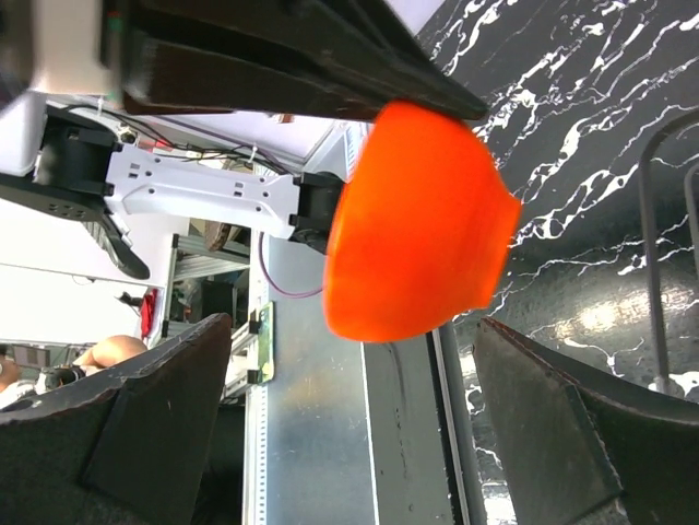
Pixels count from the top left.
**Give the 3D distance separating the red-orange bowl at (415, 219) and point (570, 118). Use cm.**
Looks like 31.7 cm.

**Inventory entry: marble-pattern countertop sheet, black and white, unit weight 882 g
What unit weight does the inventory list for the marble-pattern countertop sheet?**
882 g

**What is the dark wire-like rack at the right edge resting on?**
The black marbled surface

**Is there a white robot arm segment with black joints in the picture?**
Yes, a white arm segment with black joints is visible on the left.

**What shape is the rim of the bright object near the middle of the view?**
Round

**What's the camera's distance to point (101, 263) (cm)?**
Its depth is about 209.5 cm.

